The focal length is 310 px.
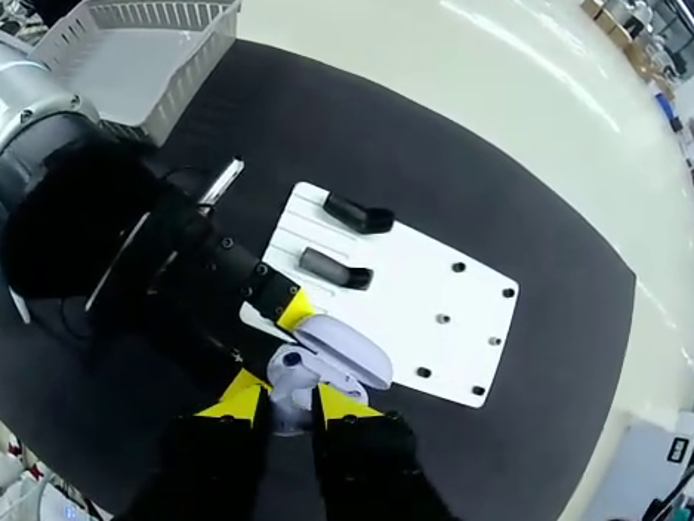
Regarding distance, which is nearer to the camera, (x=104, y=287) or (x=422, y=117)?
(x=104, y=287)

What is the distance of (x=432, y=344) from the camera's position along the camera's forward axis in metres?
0.320

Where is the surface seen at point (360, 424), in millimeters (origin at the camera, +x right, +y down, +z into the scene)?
(6, 51, 88)

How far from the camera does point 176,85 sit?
27.0cm

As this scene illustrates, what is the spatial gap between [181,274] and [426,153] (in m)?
0.327

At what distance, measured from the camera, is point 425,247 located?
33.7cm

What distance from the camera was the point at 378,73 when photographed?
38.1 centimetres

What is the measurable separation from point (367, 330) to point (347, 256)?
0.253 feet

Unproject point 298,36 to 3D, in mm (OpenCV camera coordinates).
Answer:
(-57, -332, 371)

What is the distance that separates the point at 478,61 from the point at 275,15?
0.350m

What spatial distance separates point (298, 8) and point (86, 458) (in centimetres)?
72.1

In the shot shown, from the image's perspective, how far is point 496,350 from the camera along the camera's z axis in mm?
335

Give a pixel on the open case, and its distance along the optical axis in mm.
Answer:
[347, 353], 125 mm

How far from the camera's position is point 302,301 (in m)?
0.140

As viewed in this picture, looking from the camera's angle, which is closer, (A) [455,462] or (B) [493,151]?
(A) [455,462]

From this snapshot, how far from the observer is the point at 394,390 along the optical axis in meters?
0.308

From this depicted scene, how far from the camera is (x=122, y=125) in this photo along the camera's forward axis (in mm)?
232
